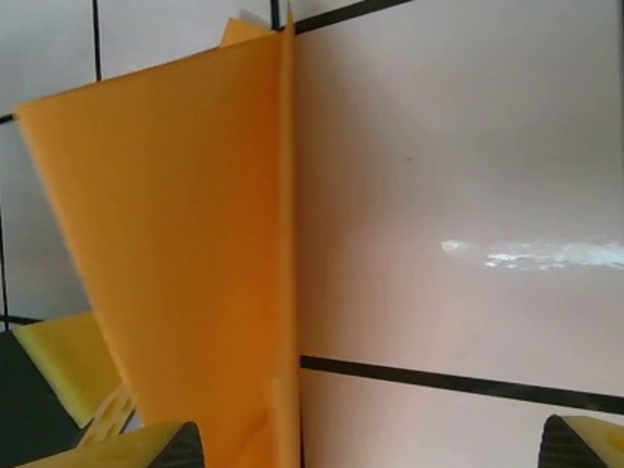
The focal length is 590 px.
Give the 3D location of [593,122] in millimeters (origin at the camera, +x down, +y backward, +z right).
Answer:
(-24, -122, 61)

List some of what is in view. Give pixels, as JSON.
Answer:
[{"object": "paper plane", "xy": [182, 257]}]

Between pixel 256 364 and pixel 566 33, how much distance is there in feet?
0.375

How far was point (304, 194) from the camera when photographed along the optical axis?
177mm

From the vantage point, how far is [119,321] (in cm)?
13.3

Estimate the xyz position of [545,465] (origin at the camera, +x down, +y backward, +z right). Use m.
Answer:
(0.036, -0.088, 0.036)

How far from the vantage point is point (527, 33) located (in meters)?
0.130

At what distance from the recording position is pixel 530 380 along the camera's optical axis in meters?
0.134

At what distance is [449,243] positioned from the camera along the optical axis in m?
0.147

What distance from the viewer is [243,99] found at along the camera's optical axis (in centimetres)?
15.7

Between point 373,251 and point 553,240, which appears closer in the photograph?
point 553,240

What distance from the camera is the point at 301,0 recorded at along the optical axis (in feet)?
0.570

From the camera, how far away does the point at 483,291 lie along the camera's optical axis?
0.141m

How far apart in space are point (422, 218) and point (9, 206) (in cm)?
23.6

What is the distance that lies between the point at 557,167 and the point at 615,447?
7.0 centimetres

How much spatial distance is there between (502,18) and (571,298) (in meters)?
0.067

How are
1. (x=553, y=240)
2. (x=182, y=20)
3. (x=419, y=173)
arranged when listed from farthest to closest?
(x=182, y=20) → (x=419, y=173) → (x=553, y=240)

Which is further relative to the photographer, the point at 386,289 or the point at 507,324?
the point at 386,289
